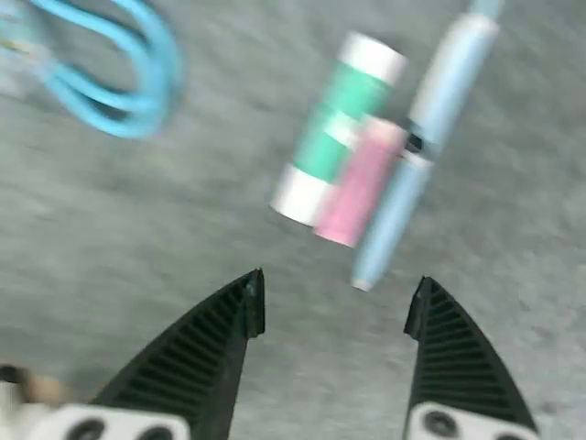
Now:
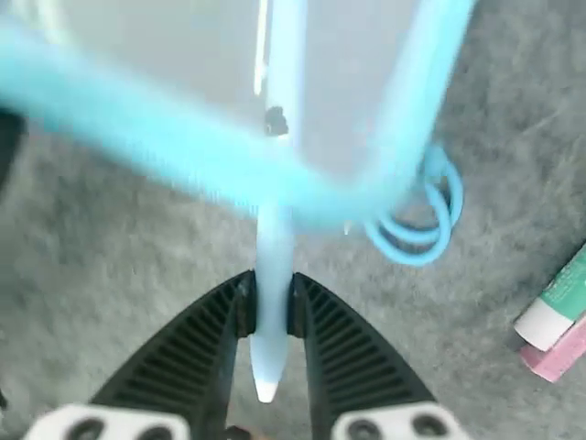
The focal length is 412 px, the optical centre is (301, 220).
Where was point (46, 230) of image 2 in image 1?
out of view
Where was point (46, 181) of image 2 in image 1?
out of view
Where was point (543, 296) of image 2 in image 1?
[291, 159]
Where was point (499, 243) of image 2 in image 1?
[227, 101]
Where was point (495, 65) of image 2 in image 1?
out of view
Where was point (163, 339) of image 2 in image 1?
on the gripper
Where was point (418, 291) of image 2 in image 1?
[152, 170]
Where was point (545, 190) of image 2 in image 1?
[260, 27]
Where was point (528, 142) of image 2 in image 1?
out of view
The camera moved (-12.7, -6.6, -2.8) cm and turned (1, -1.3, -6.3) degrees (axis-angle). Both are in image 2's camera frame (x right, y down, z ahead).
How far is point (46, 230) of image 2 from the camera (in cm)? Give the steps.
In image 1: out of view, so can't triangulate
Depth ≈ 21.4 cm
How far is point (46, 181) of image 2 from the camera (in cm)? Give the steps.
In image 1: out of view, so can't triangulate
Depth ≈ 20.5 cm
